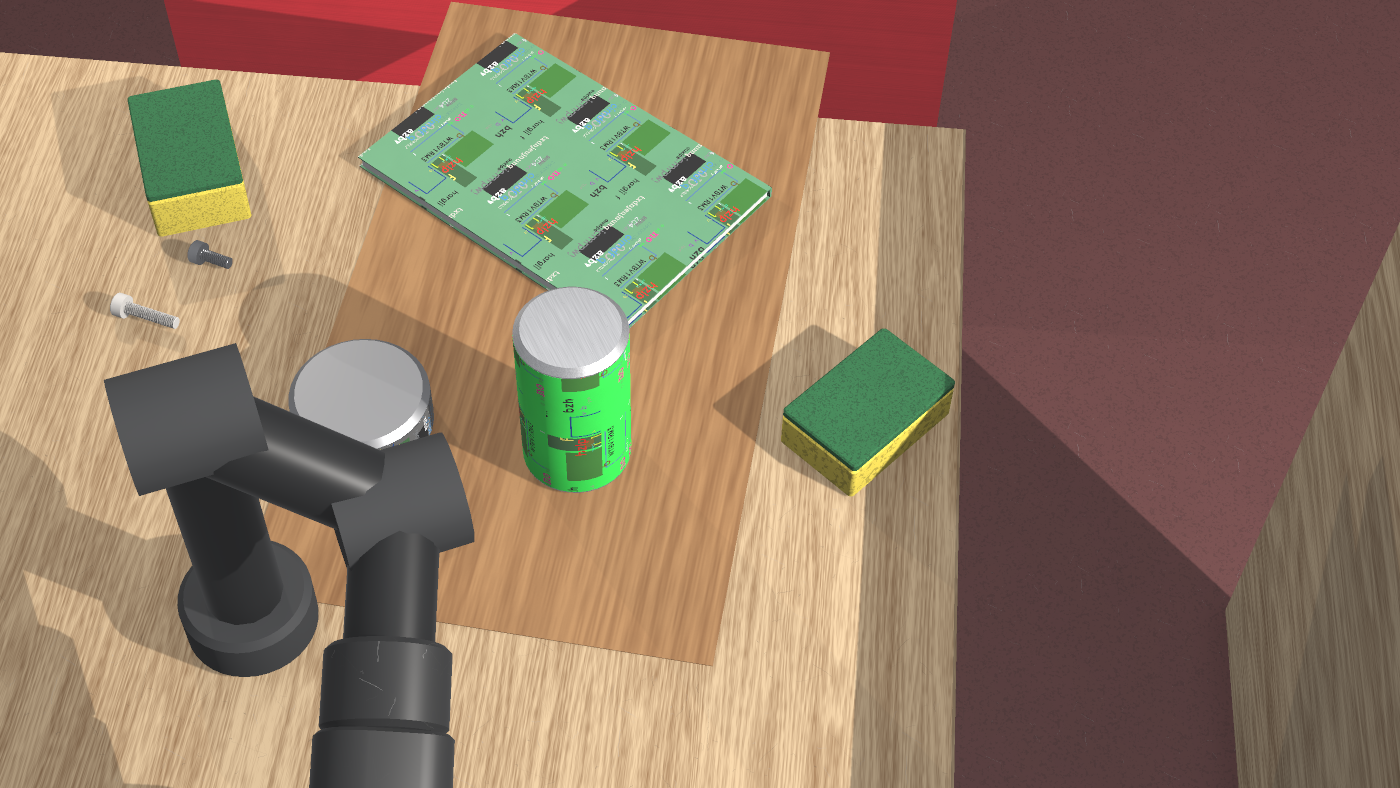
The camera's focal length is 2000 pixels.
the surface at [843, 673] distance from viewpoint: 1.13 metres
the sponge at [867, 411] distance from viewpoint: 1.20 metres
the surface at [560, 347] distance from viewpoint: 1.11 metres
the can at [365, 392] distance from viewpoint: 1.20 metres
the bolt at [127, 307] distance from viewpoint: 1.27 metres
